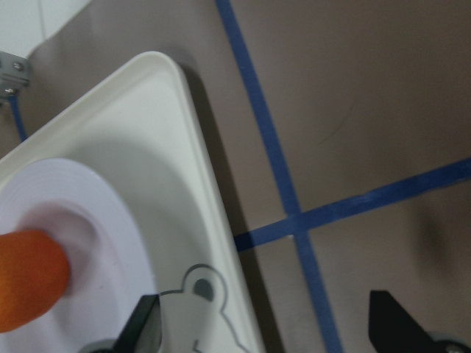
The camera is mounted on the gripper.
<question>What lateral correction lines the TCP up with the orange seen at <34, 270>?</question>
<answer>Close to 15.8 cm left.</answer>
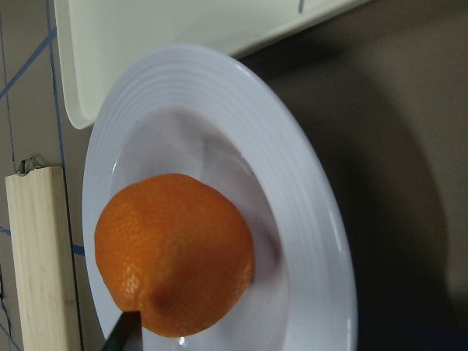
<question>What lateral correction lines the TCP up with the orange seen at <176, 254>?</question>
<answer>Close to 3.1 cm left.</answer>
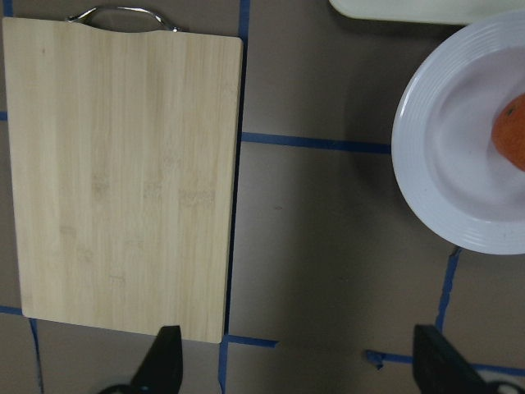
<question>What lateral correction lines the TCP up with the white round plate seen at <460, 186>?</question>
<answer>Close to 18.4 cm right.</answer>
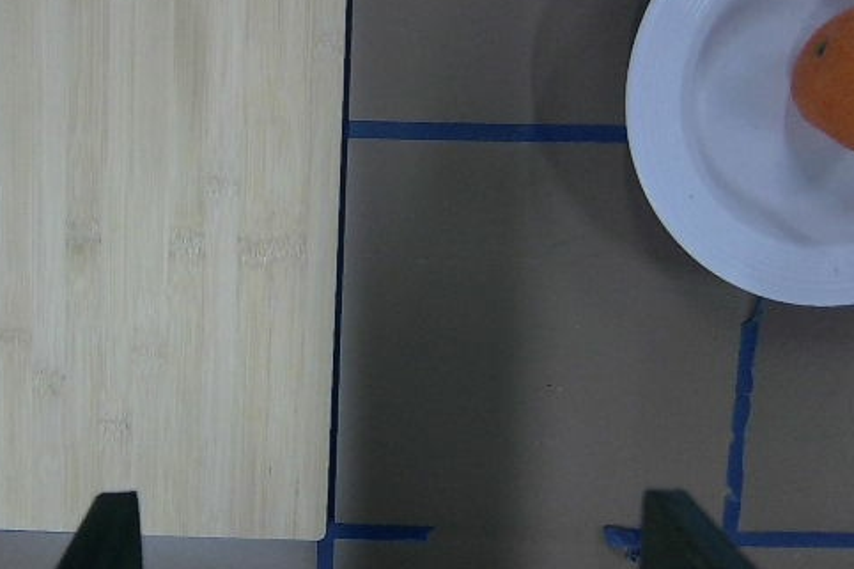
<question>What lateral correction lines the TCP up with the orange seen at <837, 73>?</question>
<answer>Close to 24.5 cm right.</answer>
